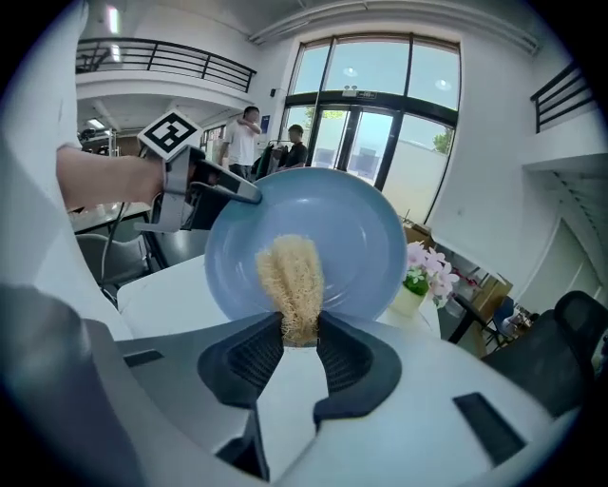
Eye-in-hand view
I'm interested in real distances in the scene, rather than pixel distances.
(1) Please compute the straight-line distance between the spot at pixel (348, 165) and the spot at pixel (414, 154).
Solution: 1.17 metres
(2) How far does the camera sit from the spot at pixel (409, 238)?
Solution: 1.67 metres
(3) Measure the spot at pixel (265, 186) to the spot at pixel (288, 230), straight line.
Solution: 0.08 metres
(4) At what distance from the camera does the spot at pixel (348, 165) appear?
Solution: 2.41 metres
